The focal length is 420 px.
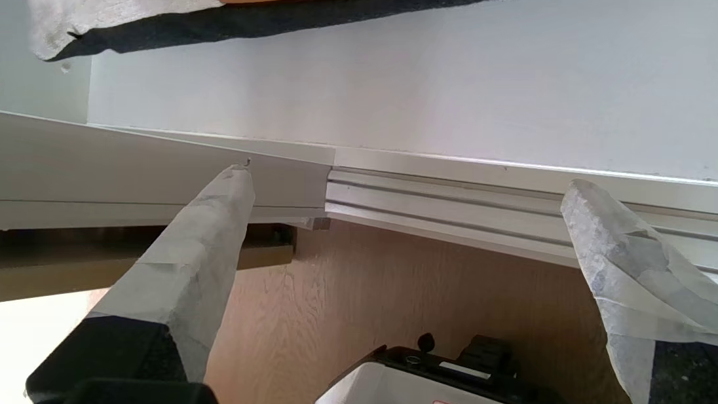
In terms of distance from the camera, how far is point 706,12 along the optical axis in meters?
0.166

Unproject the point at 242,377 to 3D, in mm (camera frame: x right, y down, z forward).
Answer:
(-329, 494, 1187)

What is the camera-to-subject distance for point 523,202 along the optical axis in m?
0.681

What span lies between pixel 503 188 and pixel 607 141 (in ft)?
1.704

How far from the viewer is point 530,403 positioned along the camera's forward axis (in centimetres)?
49.4

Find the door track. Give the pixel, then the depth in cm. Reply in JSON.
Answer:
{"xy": [472, 212], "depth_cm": 73.4}

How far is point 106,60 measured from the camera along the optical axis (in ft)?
1.456

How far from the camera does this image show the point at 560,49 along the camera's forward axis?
0.656 ft

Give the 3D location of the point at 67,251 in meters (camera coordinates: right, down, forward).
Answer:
(-0.430, 0.074, 0.629)

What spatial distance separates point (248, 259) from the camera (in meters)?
0.920

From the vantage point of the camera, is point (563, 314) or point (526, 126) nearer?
point (526, 126)

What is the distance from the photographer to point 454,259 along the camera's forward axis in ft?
2.632

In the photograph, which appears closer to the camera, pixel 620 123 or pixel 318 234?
pixel 620 123

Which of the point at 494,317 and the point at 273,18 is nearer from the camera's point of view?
the point at 273,18

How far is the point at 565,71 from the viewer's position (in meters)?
0.200

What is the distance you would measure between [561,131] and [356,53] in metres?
0.133

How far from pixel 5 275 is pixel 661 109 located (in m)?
0.705

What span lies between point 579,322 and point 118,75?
74.1 centimetres
